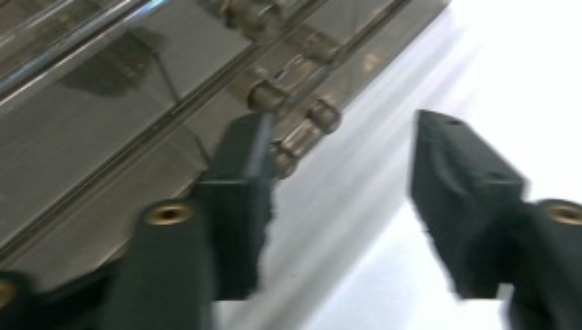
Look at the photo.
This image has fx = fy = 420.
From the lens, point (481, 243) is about 7.8cm away.
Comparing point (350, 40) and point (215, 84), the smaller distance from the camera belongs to point (215, 84).
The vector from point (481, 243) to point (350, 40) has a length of 9.5cm.
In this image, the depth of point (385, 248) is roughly 15.6cm.
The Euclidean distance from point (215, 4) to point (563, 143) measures 15.6cm.
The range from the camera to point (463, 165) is 8.0cm.
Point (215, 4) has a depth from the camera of 9.2cm.
